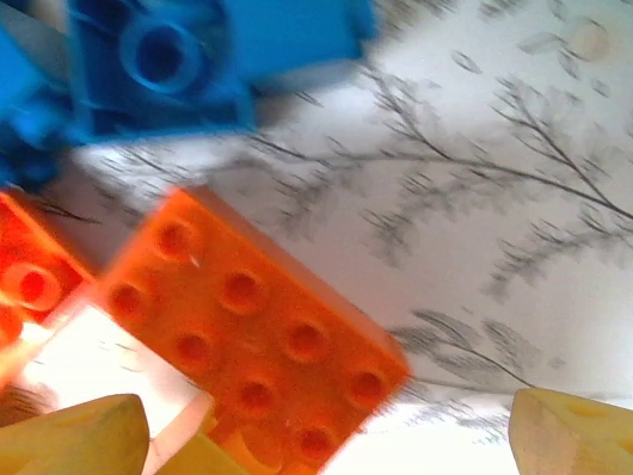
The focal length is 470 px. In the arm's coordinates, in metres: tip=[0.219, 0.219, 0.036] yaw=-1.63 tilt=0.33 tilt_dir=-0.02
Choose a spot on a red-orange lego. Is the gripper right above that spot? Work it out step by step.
Red-orange lego: pixel (254, 332)
Where the gripper would land: (329, 406)
Error right in the image ≈ -0.015 m
Error up in the image ≈ 0.016 m
Image right, in the arm's axes = (cos(yaw), sin(yaw)) = (cos(-1.63), sin(-1.63)) = (-0.059, -0.998)
Image up, in the arm's axes = (-sin(yaw), cos(yaw)) = (0.998, -0.059)
Move = error right × image right + error up × image up = -0.015 × (-0.059, -0.998) + 0.016 × (0.998, -0.059) = (0.017, 0.014) m
Target = tip + move = (0.219, 0.219) + (0.017, 0.014) = (0.236, 0.233) m
Length of the move = √(0.017² + 0.014²) = 0.022 m
Lined up (within 0.02 m)? 0.022 ≥ 0.02, so no
